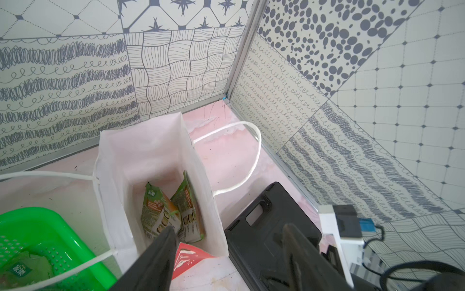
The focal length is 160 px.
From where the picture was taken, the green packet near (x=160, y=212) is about 39 centimeters away.
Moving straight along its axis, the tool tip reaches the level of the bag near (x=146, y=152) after 20 centimeters.
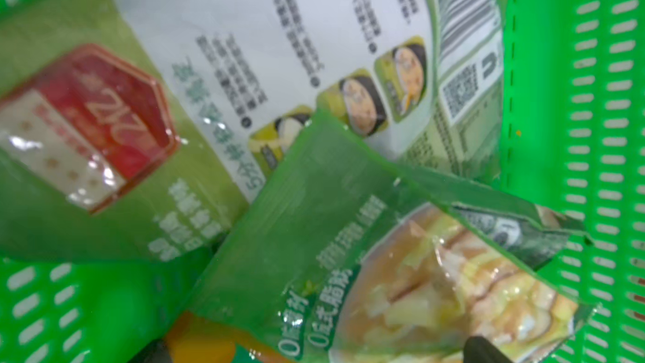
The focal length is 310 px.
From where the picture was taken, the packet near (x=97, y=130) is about 6 centimeters away.
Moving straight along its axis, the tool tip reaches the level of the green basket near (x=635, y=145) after 6 centimeters.
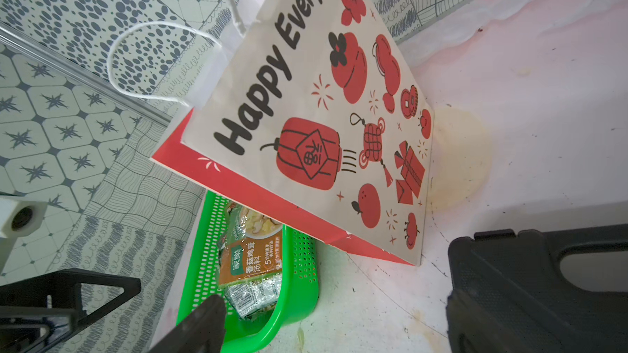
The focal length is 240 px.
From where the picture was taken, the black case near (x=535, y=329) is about 15 centimeters away.
